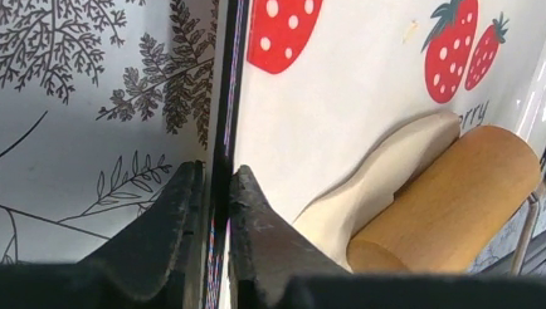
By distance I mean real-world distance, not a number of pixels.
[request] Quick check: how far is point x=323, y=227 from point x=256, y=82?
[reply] 0.091 metres
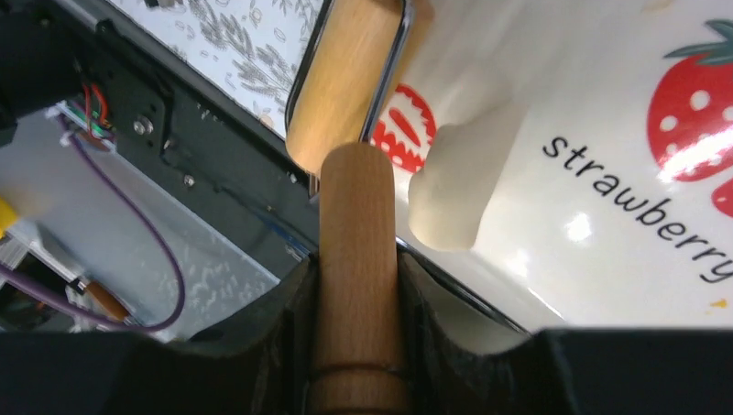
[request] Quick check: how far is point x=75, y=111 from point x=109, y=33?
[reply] 0.111 metres
